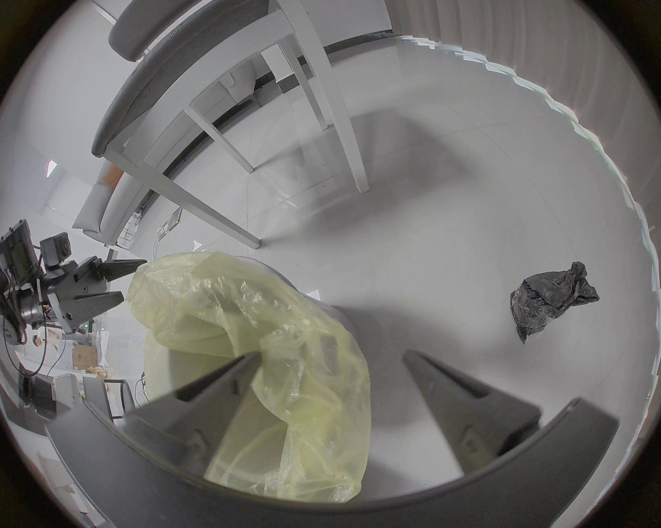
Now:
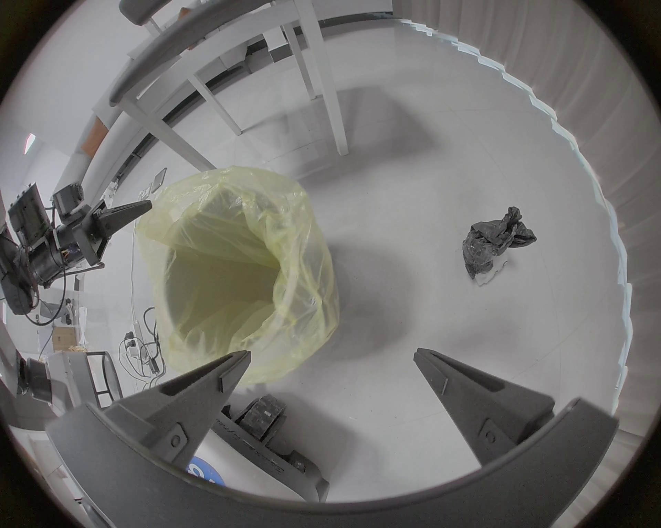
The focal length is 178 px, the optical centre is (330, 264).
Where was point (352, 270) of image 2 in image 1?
[381, 334]
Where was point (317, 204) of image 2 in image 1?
[338, 253]
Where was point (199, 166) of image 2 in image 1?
[204, 217]
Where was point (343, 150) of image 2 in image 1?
[362, 185]
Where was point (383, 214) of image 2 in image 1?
[416, 263]
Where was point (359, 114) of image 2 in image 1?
[377, 143]
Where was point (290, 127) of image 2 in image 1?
[303, 162]
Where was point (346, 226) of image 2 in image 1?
[373, 280]
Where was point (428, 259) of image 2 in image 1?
[470, 316]
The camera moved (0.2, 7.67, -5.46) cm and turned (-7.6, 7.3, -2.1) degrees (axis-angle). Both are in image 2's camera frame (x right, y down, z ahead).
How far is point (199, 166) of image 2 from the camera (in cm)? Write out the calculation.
In image 1: (204, 217)
Lens distortion: too large to triangulate
Estimated depth: about 33.0 cm
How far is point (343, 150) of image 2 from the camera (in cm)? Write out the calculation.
In image 1: (362, 185)
Lens distortion: too large to triangulate
Estimated depth: about 43.4 cm
